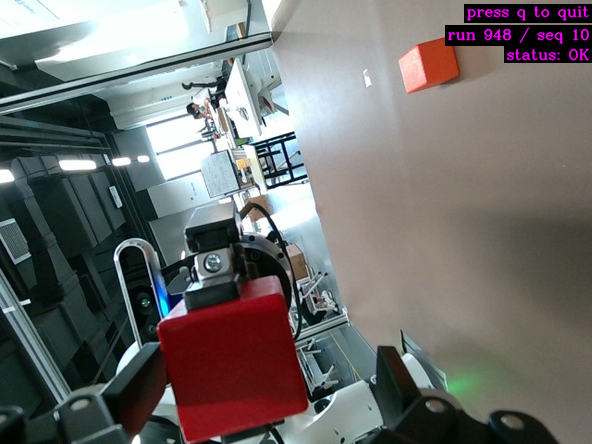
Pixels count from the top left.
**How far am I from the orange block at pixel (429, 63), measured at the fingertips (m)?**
about 0.415 m

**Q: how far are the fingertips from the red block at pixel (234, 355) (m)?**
about 0.023 m

